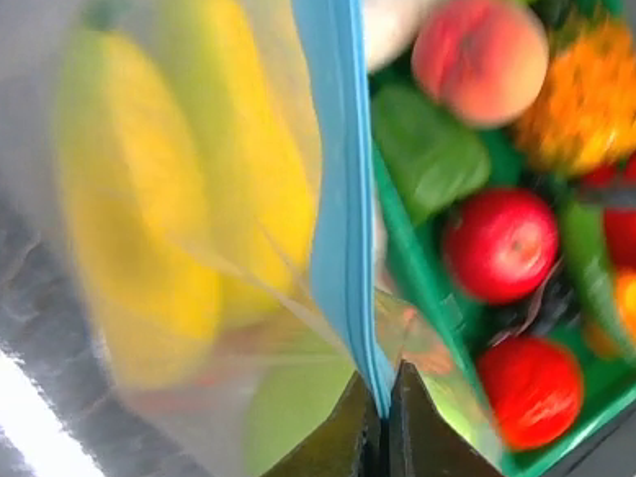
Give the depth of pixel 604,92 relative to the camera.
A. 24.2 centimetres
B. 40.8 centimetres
B
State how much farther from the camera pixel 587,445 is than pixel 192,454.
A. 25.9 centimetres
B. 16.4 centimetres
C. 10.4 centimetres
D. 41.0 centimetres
C
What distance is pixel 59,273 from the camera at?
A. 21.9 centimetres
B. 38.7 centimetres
B
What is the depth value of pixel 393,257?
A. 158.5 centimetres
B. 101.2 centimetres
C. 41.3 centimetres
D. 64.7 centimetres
C
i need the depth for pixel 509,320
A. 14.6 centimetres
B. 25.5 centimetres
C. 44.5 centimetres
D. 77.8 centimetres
C
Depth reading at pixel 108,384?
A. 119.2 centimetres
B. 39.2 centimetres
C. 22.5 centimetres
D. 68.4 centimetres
B
